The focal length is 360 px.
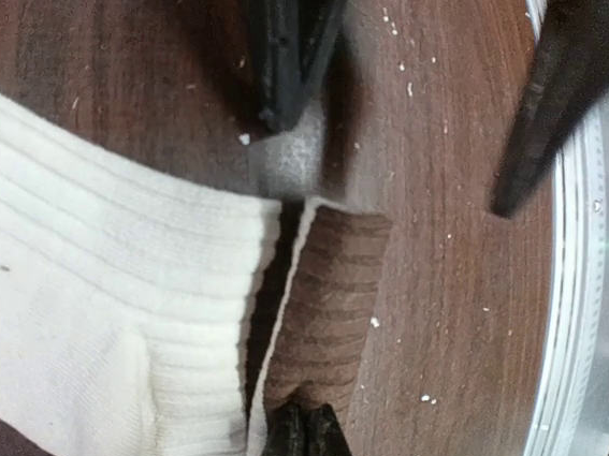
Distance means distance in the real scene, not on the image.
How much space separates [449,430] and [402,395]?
0.049 meters

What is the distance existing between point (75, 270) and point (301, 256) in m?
0.054

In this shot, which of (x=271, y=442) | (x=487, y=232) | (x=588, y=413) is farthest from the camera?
(x=588, y=413)

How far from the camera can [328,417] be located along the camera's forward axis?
0.081 m

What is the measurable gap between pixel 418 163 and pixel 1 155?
0.130m

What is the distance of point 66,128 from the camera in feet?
0.235

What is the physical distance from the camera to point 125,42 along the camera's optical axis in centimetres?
7.7

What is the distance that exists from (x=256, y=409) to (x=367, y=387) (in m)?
0.047

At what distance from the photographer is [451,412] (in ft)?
0.478

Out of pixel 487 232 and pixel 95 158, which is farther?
pixel 487 232

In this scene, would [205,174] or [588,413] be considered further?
[588,413]

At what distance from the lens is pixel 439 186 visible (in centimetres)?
13.4

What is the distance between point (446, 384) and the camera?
0.142 m

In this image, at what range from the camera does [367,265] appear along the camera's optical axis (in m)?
0.086

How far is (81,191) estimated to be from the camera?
7.3 cm

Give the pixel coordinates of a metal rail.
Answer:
(583, 340)

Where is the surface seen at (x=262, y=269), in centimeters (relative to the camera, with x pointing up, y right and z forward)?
(-1.1, -1.1, 9.4)

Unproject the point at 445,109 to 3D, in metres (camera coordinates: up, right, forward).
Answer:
(0.048, 0.058, 0.135)
